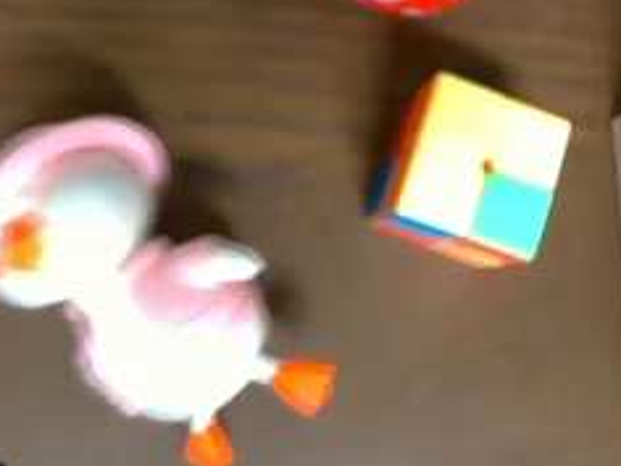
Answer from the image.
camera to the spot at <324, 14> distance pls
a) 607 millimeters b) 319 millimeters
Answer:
b
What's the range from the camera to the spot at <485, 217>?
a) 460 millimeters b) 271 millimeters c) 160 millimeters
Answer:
b
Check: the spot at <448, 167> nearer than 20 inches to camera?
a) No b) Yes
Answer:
b
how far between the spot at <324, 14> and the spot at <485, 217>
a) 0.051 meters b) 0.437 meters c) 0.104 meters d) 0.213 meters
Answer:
c
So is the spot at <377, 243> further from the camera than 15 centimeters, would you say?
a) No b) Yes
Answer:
b
